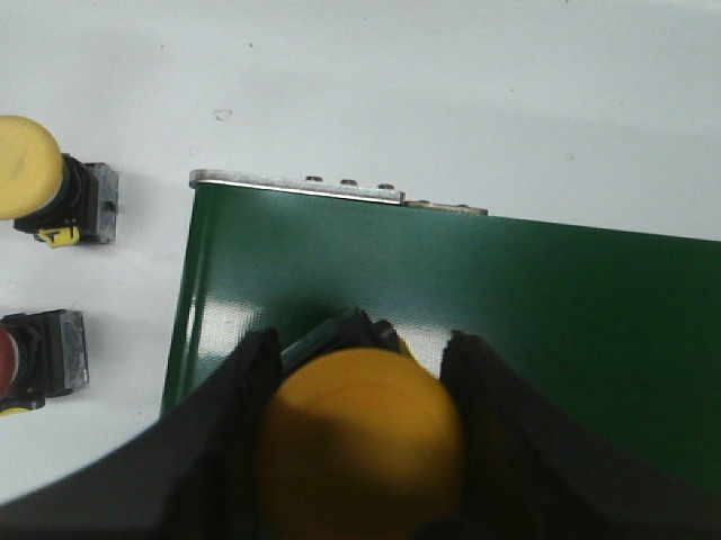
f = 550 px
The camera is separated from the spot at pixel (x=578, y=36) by 0.301 m.
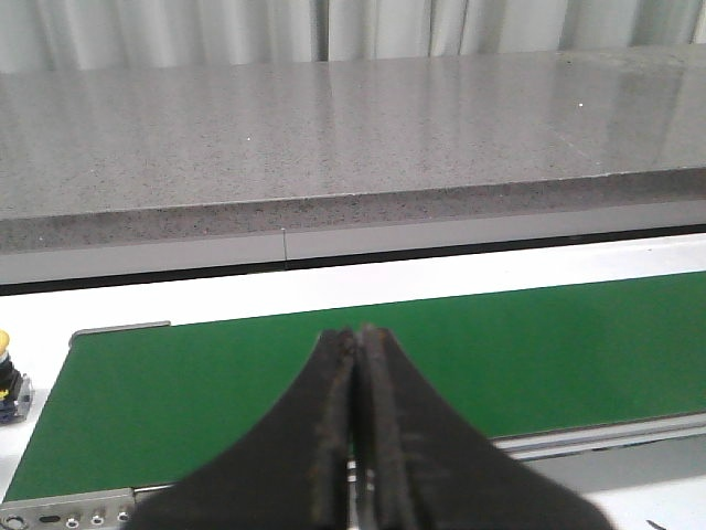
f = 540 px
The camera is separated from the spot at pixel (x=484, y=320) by 0.446 m.
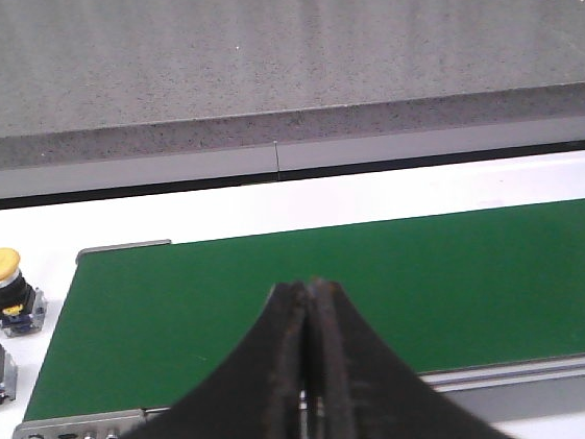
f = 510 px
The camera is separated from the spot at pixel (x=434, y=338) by 0.344 m.
